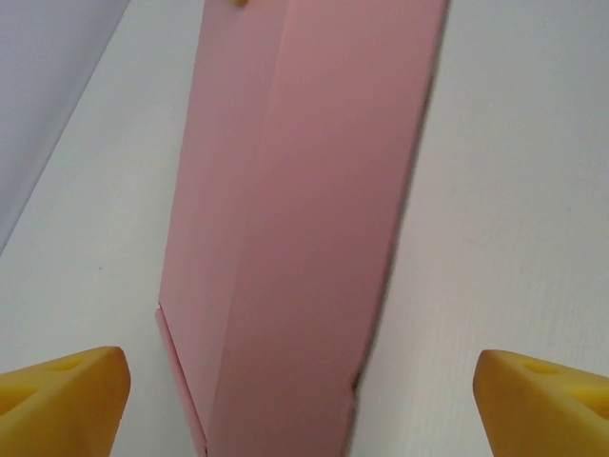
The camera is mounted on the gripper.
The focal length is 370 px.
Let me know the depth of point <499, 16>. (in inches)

10.7

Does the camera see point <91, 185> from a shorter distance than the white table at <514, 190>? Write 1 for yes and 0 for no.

0

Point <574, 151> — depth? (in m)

0.217

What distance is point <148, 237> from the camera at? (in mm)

336

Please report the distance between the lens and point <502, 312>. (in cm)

20.3

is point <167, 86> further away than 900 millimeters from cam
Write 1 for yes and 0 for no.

0

